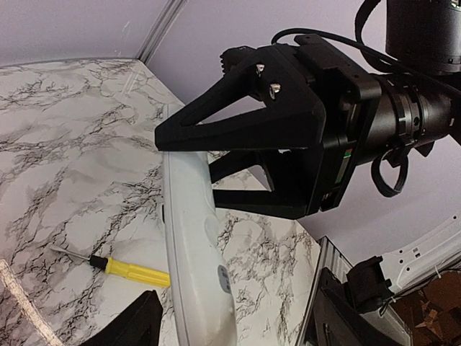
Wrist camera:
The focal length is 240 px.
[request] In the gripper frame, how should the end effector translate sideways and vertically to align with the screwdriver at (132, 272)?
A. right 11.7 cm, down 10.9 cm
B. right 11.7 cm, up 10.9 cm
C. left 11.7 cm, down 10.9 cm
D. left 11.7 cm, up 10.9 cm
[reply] C. left 11.7 cm, down 10.9 cm
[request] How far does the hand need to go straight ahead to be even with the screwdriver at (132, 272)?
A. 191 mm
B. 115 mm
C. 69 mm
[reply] B. 115 mm
